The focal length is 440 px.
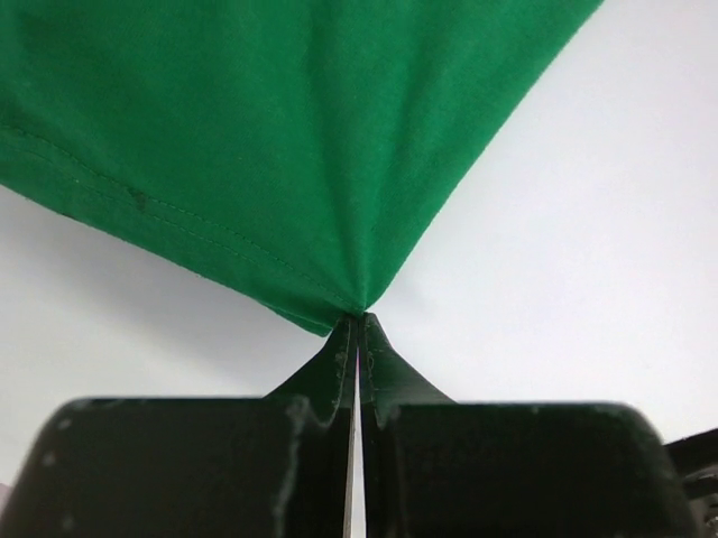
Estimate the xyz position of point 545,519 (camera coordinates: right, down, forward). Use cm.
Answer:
(1.2, 1.7, 2.9)

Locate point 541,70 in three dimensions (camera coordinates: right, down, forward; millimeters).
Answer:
(49, -52, 118)

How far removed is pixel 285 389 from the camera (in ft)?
0.28

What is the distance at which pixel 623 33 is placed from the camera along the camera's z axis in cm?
11.3

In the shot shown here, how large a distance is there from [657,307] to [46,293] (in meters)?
0.24

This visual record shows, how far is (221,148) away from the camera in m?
0.13

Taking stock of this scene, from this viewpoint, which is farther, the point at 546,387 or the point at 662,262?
the point at 546,387

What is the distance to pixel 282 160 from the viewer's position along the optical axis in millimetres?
129

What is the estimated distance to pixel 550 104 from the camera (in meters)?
0.12

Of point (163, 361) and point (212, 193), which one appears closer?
point (212, 193)

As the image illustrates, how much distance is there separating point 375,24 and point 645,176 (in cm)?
9.7

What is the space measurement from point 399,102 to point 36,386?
20.6cm

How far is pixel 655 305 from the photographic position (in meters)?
0.17

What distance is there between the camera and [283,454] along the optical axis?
3.2 cm

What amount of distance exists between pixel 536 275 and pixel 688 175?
0.06m

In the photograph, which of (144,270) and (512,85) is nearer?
(512,85)

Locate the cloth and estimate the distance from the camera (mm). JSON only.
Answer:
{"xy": [281, 146], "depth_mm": 126}

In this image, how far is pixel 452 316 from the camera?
172 millimetres
